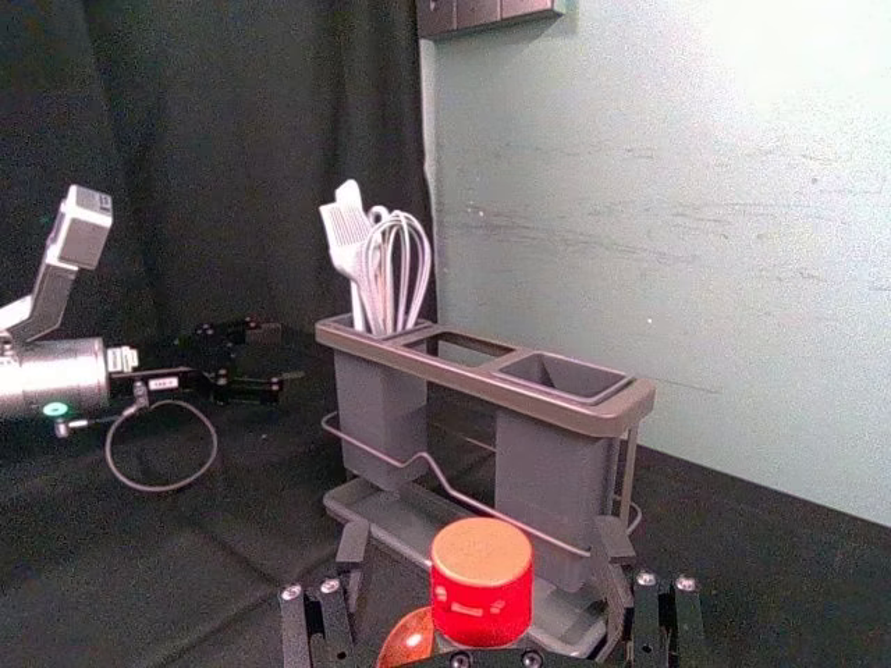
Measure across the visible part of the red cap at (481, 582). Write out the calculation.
True size ≈ 2.8 cm
Endpoints: (430, 582), (533, 582)
Size in the image = 533 - 430 = 103 px
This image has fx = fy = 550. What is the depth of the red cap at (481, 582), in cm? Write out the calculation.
Distance from the camera = focal length × true size / size in the image = 550 × 2.8 / 103 = 15.0 cm
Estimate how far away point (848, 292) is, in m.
0.642
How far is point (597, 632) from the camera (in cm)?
30.8
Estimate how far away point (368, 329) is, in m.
0.407
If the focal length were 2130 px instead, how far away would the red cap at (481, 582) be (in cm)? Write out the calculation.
Distance from the camera = focal length × true size / size in the image = 2130 × 2.8 / 103 = 57.9 cm
